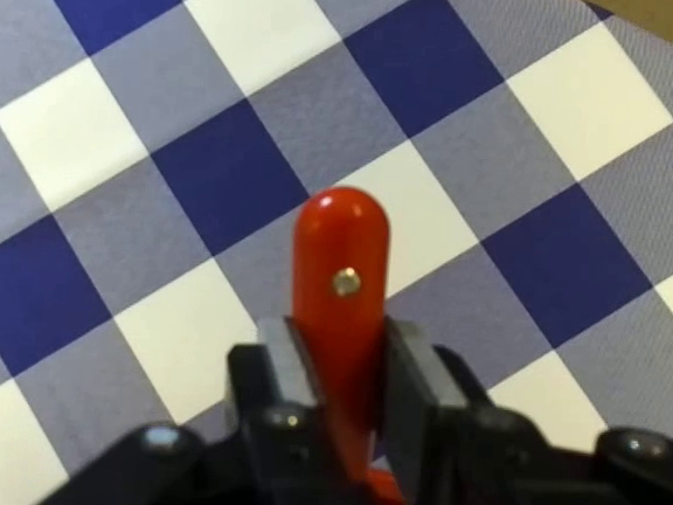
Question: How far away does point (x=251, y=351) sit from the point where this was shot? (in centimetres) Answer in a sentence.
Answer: As far as I can tell, point (x=251, y=351) is 16.3 cm from the camera.

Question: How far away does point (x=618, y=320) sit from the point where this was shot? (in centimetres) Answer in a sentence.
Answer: As far as I can tell, point (x=618, y=320) is 31.8 cm from the camera.

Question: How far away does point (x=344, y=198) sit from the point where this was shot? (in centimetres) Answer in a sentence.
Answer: As far as I can tell, point (x=344, y=198) is 16.5 cm from the camera.

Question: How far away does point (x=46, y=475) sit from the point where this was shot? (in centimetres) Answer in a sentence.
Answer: As far as I can tell, point (x=46, y=475) is 28.0 cm from the camera.

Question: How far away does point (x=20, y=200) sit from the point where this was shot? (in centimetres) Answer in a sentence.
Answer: As far as I can tell, point (x=20, y=200) is 29.4 cm from the camera.

